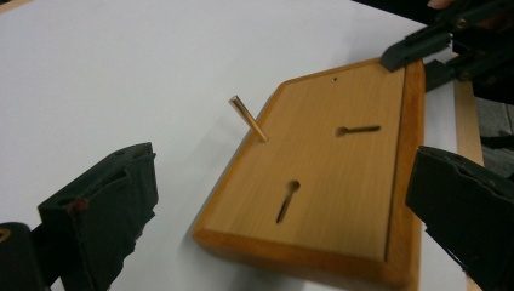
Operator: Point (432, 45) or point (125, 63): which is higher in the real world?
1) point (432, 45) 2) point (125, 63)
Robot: 1
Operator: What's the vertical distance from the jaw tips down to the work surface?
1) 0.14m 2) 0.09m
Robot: 2
